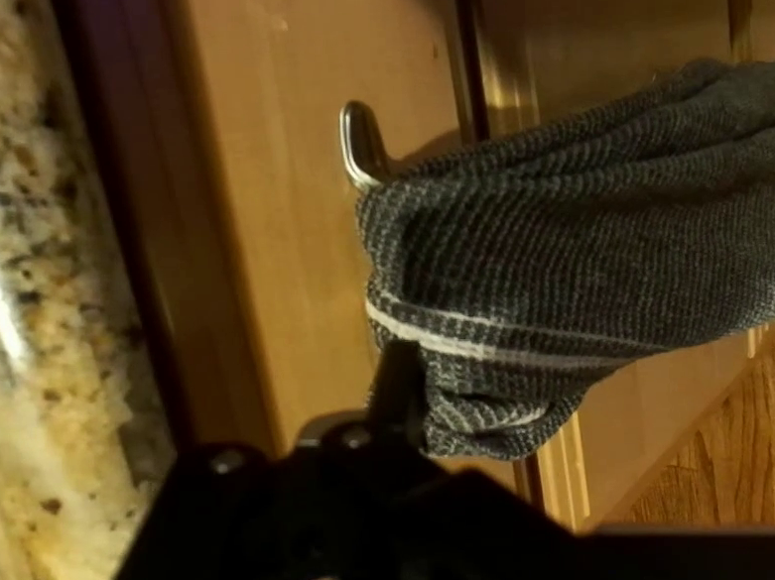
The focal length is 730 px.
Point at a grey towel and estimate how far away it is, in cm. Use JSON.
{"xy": [624, 232], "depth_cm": 26.4}
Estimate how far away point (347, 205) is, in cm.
22.8
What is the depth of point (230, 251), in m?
0.197
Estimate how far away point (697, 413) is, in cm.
48.5
